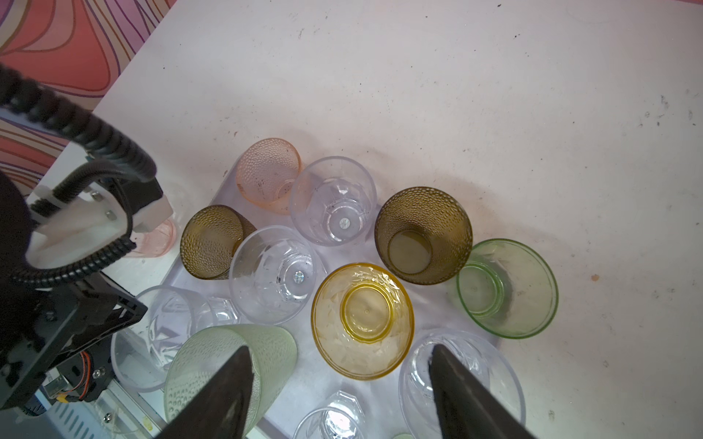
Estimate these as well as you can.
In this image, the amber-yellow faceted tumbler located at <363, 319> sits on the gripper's right.
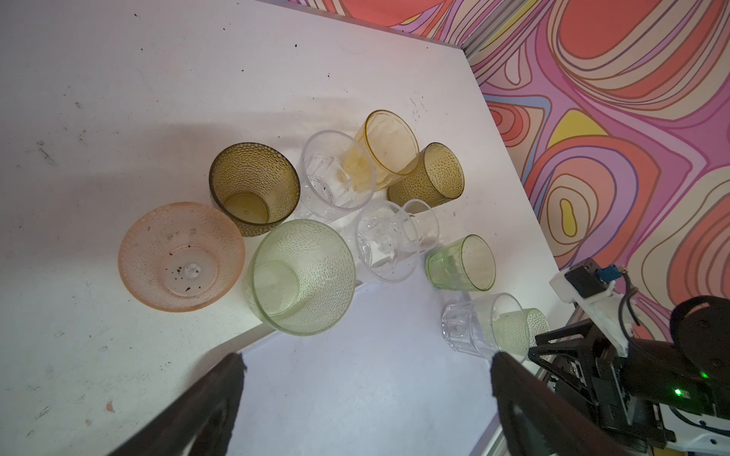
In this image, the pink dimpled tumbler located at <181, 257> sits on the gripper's left.
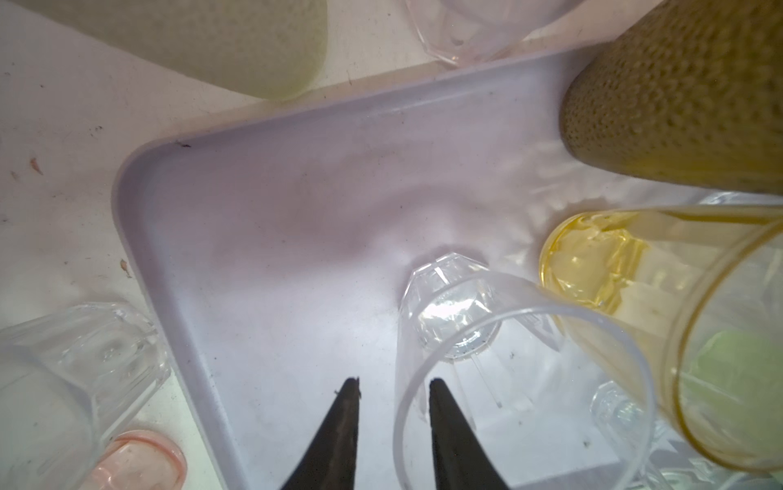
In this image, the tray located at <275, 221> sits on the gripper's left.
